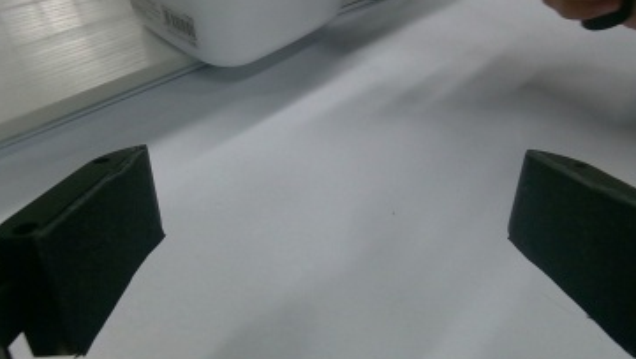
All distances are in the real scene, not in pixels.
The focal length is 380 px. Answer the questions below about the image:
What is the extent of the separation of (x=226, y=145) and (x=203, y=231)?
0.178 feet

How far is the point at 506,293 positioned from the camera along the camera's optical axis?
0.524 feet

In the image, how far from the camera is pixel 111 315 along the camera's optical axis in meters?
0.140

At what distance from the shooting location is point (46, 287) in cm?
6.0

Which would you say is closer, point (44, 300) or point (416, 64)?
point (44, 300)

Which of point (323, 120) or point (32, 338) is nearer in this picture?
point (32, 338)

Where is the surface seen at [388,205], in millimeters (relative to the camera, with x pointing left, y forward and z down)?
(-34, 185, 12)

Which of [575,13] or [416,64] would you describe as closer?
[575,13]

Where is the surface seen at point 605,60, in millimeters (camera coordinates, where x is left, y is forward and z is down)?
(-219, 293, -91)

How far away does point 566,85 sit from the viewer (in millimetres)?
266

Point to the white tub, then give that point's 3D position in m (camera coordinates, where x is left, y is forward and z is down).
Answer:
(238, 6), at (0.041, 0.194, -0.090)

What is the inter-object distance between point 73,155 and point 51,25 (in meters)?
0.112

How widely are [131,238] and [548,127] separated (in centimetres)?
24.2

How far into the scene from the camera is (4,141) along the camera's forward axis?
7.27 inches

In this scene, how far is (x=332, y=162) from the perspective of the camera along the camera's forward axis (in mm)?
200

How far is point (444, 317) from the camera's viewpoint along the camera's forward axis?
5.94 inches

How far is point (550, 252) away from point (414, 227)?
3.59 inches

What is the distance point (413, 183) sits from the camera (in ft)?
0.640
